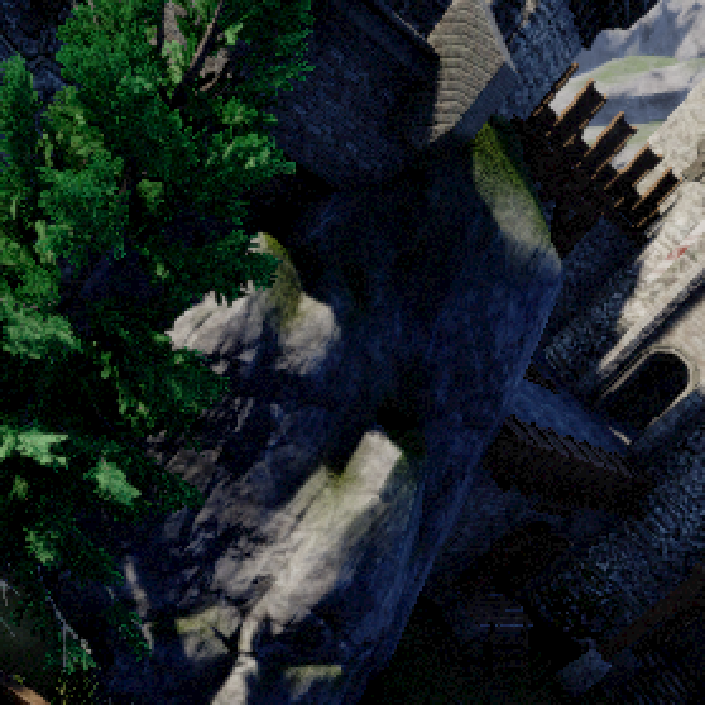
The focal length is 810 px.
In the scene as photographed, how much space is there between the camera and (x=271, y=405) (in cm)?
1339

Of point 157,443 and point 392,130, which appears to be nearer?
point 157,443

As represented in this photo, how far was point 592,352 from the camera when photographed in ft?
91.9

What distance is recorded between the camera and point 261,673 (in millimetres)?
13580

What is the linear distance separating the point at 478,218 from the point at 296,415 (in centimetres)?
512

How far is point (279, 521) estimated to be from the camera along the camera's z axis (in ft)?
45.1

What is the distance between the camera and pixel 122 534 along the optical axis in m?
12.7

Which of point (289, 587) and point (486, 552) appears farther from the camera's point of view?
point (486, 552)

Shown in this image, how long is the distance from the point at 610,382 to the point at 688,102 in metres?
12.3

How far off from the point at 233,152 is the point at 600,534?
850 inches

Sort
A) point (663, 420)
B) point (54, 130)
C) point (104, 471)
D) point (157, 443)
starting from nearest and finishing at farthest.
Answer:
point (104, 471) < point (54, 130) < point (157, 443) < point (663, 420)

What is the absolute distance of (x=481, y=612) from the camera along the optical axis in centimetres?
2220

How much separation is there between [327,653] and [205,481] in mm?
3963

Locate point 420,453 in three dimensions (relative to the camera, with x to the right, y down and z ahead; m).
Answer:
(1.20, 1.92, 14.56)

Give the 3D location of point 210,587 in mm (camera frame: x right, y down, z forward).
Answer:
(-2457, 4100, 13342)

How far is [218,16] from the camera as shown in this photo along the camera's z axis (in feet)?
26.6

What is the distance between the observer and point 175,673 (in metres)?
13.2

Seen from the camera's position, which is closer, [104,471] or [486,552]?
[104,471]

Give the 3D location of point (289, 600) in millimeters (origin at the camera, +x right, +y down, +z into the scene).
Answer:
(-1120, 4372, 13531)

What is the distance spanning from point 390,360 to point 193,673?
6557 mm

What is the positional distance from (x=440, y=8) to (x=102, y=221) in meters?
14.9

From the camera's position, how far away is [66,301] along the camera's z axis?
9.12 meters

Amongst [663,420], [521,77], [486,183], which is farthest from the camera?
[663,420]
